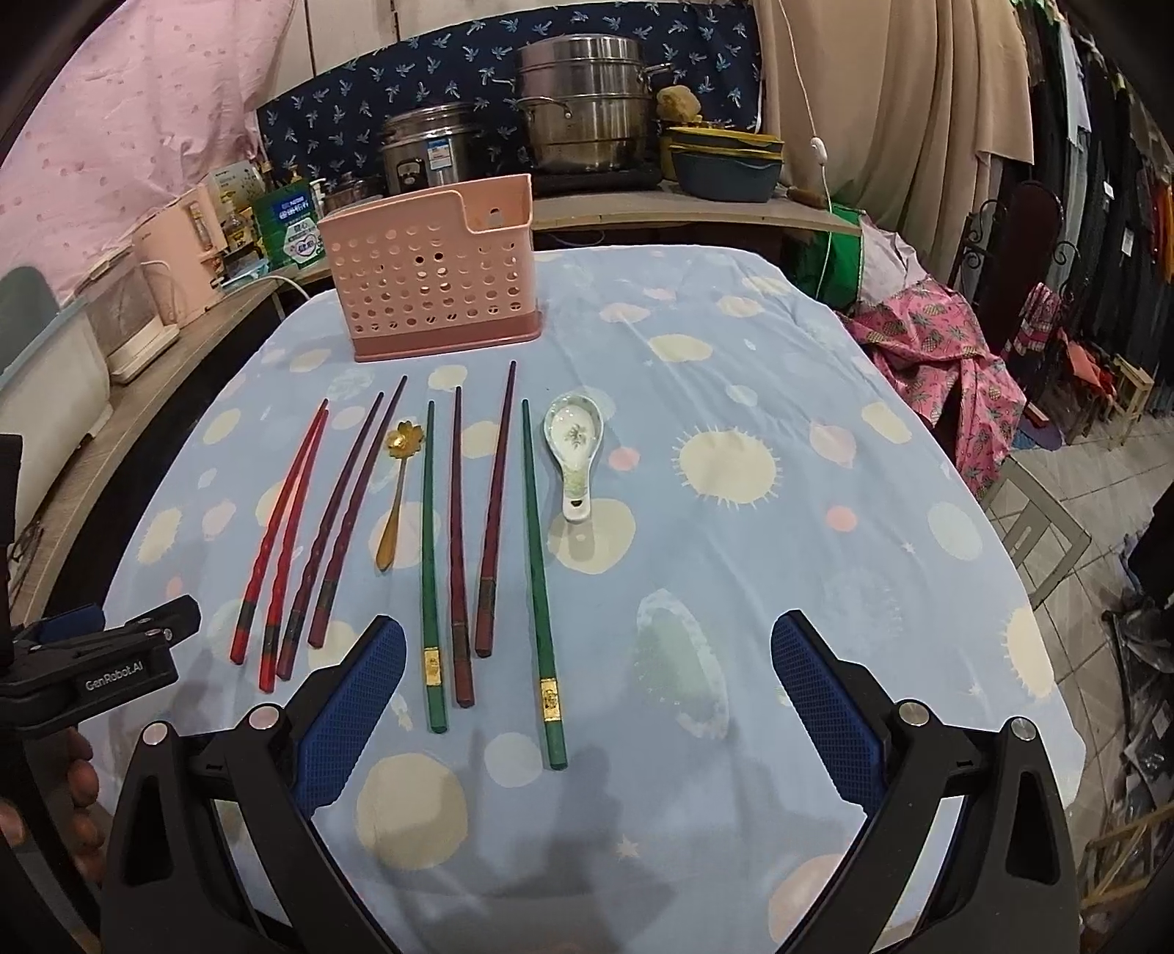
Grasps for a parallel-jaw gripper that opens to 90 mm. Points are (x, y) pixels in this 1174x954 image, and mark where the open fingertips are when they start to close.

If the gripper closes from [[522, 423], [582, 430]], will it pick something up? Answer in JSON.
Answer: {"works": true}

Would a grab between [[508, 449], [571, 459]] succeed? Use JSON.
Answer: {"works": false, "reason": "slips"}

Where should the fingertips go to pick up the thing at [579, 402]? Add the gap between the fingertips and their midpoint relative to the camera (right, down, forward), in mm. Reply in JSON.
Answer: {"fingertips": [[519, 413], [595, 424]], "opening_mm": 54, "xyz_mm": [-22, -50, 301]}

